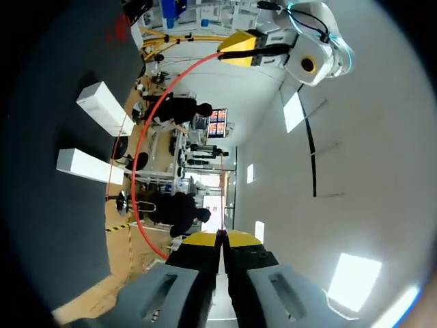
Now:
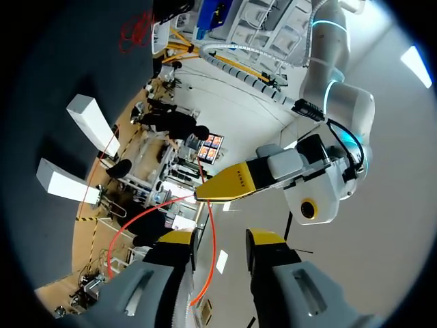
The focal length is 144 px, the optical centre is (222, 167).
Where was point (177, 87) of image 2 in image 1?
[166, 79]
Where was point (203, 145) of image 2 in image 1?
[209, 122]
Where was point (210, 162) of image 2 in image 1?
[222, 135]
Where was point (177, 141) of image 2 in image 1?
[184, 125]
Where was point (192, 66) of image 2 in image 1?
[173, 55]
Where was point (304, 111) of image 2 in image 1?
[263, 5]
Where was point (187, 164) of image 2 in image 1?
[200, 147]
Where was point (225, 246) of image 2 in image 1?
[259, 217]
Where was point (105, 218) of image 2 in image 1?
[137, 221]
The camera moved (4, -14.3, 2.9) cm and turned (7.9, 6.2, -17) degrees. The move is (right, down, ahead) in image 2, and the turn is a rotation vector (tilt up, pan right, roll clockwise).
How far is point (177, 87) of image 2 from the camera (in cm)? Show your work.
In image 1: (166, 79)
Lens distortion: too large to triangulate
Depth ~ 266.0 cm
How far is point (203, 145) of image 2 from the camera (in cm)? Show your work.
In image 1: (209, 122)
Lens distortion: small
Without the rotation = (209, 122) rotated by (-7.9, -6.2, 17) degrees = (205, 138)
Disparity in y = 138 - 145 = -7 px, too small to triangulate
Depth ~ 270.0 cm
